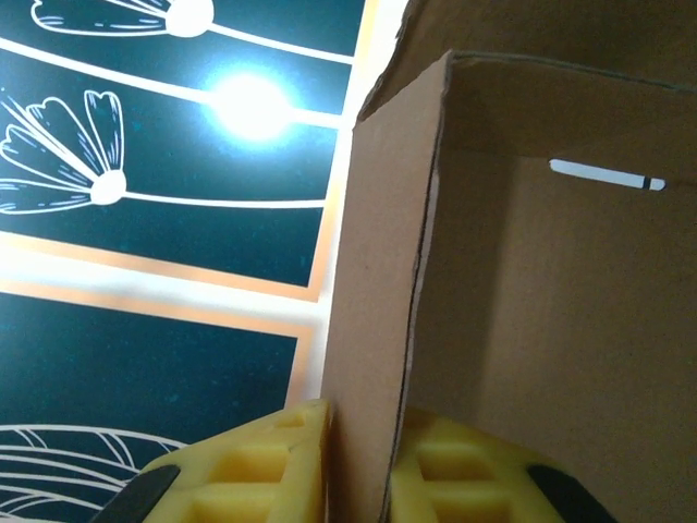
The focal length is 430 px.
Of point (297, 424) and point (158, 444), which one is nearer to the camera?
point (297, 424)

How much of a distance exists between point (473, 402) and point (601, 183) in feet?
0.335

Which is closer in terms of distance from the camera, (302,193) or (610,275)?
(610,275)

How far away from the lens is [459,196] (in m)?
0.163

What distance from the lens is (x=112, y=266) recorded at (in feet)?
1.063

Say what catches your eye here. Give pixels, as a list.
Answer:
- upright cardboard wall (376, 272)

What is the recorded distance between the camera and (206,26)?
0.338 m

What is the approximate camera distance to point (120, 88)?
0.322m

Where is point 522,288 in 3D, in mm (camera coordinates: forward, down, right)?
(170, 10, 70)

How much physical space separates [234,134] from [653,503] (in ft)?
1.123

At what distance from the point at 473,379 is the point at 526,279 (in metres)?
0.045

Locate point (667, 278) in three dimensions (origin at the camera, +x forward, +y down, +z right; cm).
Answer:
(18.1, 0.6, 13.6)

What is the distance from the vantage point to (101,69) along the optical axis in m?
0.318

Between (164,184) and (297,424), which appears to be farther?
(164,184)

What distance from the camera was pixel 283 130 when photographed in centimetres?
35.7

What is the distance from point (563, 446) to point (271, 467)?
144 millimetres

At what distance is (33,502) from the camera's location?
0.314m

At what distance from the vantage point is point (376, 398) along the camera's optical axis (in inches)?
2.78
